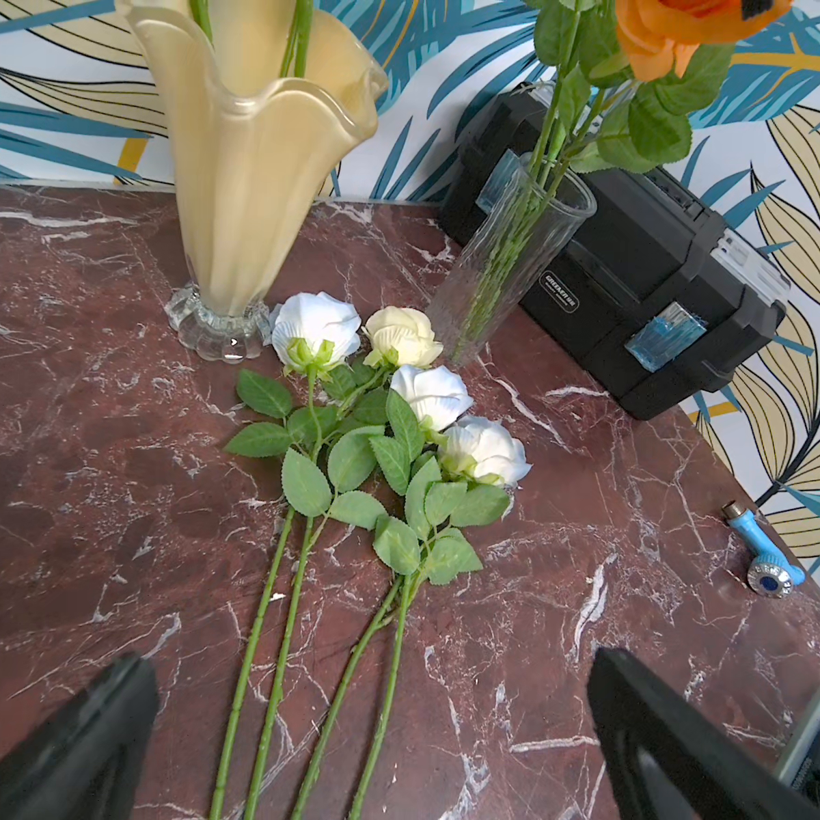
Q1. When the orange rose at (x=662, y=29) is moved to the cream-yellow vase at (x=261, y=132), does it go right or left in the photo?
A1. left

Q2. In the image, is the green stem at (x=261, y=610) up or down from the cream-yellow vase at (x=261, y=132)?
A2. down

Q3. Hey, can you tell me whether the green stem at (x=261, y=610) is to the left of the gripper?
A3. Yep

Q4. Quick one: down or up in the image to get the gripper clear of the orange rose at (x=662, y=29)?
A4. down

